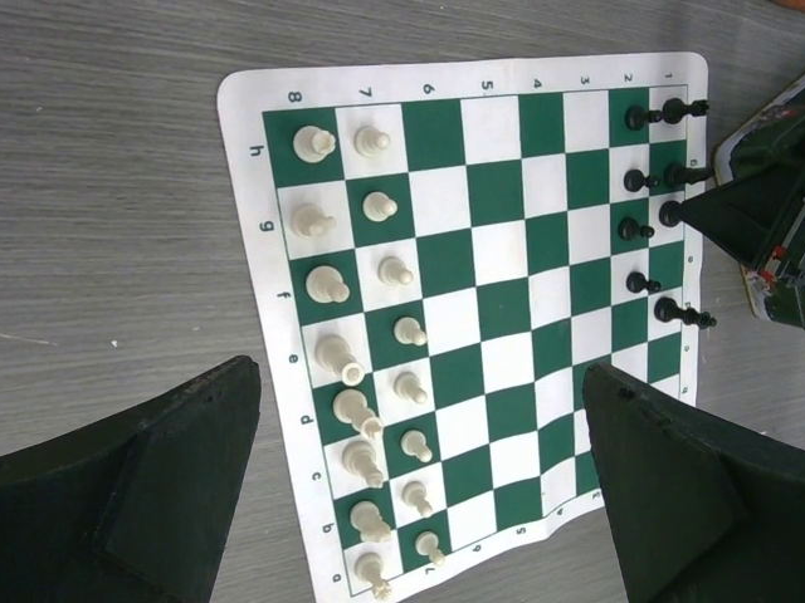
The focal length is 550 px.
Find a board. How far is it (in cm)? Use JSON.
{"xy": [508, 157], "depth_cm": 32.9}
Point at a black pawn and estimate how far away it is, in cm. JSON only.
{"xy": [638, 283], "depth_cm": 39.5}
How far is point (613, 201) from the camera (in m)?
0.373
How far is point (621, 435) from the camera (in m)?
0.118
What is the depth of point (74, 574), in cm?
7.1
